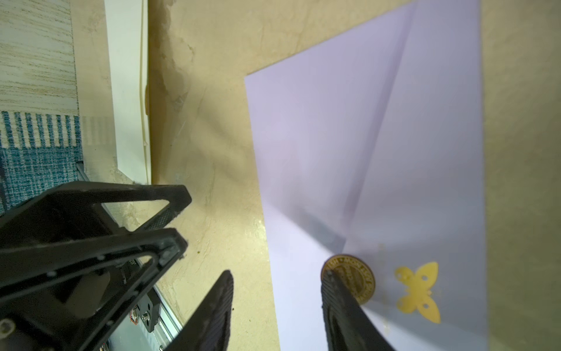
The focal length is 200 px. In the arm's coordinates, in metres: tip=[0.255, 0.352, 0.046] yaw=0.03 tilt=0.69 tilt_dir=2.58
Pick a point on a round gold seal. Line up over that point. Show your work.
Round gold seal: at (351, 269)
Going straight down, the gripper lands at: (308, 256)
Offset right in the image ≈ 0.026 m
Offset up in the image ≈ 0.001 m
Image right, in the arm's axes = (cos(yaw), sin(yaw)) = (cos(0.03), sin(0.03)) = (1.000, 0.030)
Image up, in the arm's axes = (-sin(yaw), cos(yaw)) = (-0.030, 1.000)
Move = offset right × image right + offset up × image up = 0.026 × (1.000, 0.030) + 0.001 × (-0.030, 1.000) = (0.026, 0.002) m
New position = tip + move = (0.255, 0.352) + (0.026, 0.002) = (0.281, 0.354) m
Distance to move = √(0.026² + 0.002²) = 0.026 m
Lined up before moving (within 0.02 m)? 0.026 ≥ 0.02, so no
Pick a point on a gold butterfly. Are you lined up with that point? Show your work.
Gold butterfly: at (419, 282)
Going straight down, the gripper lands at: (308, 256)
Offset right in the image ≈ 0.056 m
Offset up in the image ≈ 0.005 m, after correcting for the viewing angle (in raw pixels, the point is below the landing spot)
Image right, in the arm's axes = (cos(yaw), sin(yaw)) = (cos(0.03), sin(0.03)) = (1.000, 0.030)
Image up, in the arm's axes = (-sin(yaw), cos(yaw)) = (-0.030, 1.000)
Move = offset right × image right + offset up × image up = 0.056 × (1.000, 0.030) + 0.005 × (-0.030, 1.000) = (0.056, 0.007) m
New position = tip + move = (0.255, 0.352) + (0.056, 0.007) = (0.311, 0.359) m
Distance to move = √(0.056² + 0.007²) = 0.056 m
Lined up (within 0.02 m)? 0.056 ≥ 0.02, so no
